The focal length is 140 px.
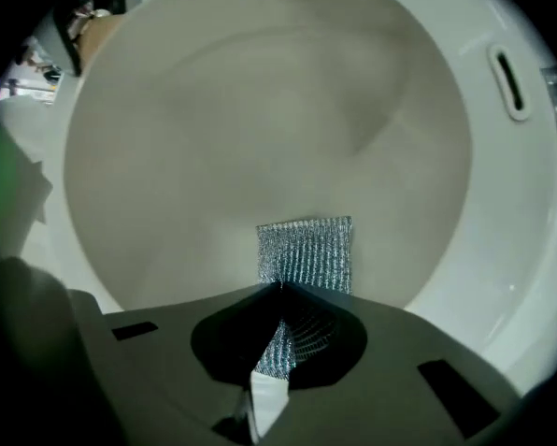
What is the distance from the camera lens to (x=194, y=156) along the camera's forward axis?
0.12m

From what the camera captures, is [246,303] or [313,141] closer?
[246,303]

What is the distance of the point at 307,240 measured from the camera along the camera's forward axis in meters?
0.12

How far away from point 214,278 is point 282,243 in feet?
0.23

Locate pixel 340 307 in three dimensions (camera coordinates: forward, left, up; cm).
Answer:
(6.3, -3.1, -4.4)

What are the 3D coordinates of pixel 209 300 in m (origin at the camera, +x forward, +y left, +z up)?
(0.071, 0.039, -0.044)

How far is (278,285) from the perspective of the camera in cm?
10.8

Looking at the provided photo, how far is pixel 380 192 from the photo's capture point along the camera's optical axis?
0.329ft

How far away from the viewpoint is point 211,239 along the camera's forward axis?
0.416 ft

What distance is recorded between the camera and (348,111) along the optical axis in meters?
0.10

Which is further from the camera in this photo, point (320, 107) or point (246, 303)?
point (320, 107)

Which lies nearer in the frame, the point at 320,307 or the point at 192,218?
the point at 320,307

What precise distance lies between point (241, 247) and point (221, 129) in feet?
0.38

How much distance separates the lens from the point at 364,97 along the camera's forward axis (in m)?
0.09

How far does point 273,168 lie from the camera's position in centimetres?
11.6

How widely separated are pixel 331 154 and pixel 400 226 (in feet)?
0.26

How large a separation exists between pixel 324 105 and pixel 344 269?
0.15 metres

